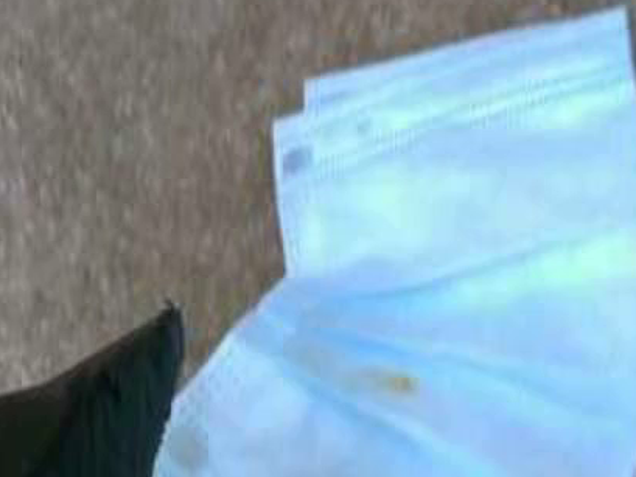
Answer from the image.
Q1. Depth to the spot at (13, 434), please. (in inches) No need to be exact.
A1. 4 in.

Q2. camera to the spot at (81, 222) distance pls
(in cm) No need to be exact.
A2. 23 cm.

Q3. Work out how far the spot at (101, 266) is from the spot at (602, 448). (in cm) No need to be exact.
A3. 14 cm.

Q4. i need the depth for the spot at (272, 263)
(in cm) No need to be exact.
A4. 20 cm.

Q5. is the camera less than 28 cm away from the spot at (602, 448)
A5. Yes.

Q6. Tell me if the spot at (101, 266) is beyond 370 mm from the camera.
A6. No.

